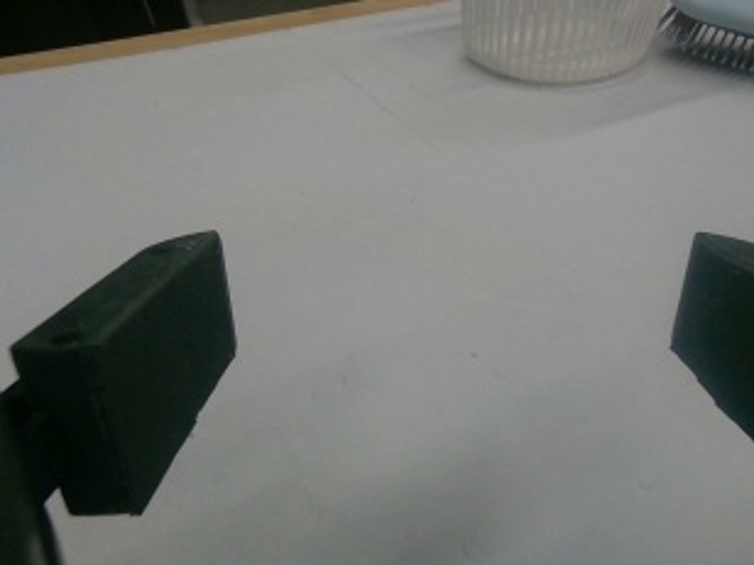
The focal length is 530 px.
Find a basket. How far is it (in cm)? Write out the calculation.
Pixel: (556, 37)
Opposite edges: (463, 42), (652, 42)
Apparent span = 652 − 463 = 189 px
Physical span ≈ 11.7 cm
Depth = focal length × physical span ÷ apparent span = 530 × 11.7 ÷ 189 = 32.8 cm
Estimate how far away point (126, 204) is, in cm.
22.6
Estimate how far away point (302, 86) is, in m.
0.32
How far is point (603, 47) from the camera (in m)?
0.31
